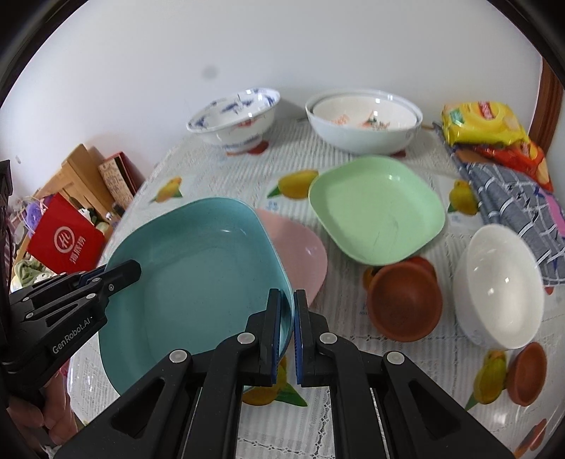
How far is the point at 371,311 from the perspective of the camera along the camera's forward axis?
0.158 metres

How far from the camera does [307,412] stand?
0.472ft

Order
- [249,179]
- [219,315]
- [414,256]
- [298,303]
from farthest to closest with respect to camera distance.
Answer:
[249,179], [414,256], [219,315], [298,303]

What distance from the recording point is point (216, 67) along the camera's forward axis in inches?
13.49

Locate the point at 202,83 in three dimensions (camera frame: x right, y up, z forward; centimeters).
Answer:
(-19.4, 36.1, 37.7)

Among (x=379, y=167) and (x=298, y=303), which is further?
(x=379, y=167)

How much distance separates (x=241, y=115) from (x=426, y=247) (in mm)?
423

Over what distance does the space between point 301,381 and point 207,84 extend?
54.4 centimetres

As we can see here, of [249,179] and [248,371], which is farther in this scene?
[249,179]

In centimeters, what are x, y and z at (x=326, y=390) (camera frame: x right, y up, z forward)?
(3.4, -12.9, 15.3)

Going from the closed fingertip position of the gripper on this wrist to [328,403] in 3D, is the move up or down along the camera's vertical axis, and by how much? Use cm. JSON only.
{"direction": "down", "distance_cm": 10.2}

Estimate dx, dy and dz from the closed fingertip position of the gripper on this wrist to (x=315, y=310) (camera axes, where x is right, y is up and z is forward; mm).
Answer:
(26, -29, 67)

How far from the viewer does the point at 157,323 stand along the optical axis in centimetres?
13.8

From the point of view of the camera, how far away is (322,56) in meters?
0.305

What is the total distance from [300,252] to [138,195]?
0.383 m

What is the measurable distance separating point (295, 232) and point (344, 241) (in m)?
0.059

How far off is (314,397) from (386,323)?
3.49 inches

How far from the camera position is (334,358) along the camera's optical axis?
0.066m

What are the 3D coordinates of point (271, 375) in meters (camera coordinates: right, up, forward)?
(-0.005, -0.045, 0.063)

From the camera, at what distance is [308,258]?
0.193m

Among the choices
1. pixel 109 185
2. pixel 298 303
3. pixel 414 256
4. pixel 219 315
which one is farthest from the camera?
pixel 109 185

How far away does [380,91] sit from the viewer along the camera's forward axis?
12.63 inches

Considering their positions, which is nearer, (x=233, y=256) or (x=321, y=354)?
(x=321, y=354)

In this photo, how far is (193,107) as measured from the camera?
42.8 centimetres

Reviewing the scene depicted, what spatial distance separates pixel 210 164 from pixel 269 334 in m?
0.365

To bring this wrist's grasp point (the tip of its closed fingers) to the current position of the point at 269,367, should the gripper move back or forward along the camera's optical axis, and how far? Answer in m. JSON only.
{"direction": "back", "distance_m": 0.064}

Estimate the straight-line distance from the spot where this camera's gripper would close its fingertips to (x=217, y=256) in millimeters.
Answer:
64
